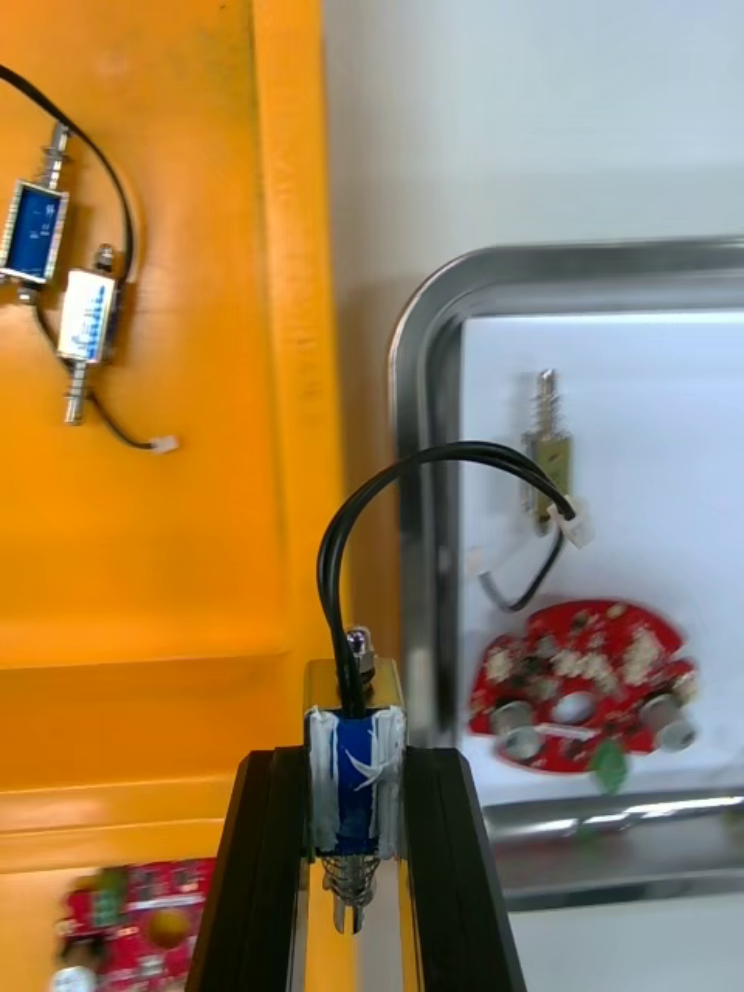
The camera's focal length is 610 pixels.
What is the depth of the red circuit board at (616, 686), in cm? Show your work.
Real size ≈ 9.1 cm
Edge pixels: (475, 686), (695, 686)
Size in the image = 695 - 475 = 220 px
Distance = focal length * real size / size in the image = 610 * 9.1 / 220 = 25.2 cm
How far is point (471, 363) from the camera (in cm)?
22.6
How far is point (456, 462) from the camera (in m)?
0.234
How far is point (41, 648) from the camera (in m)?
0.239
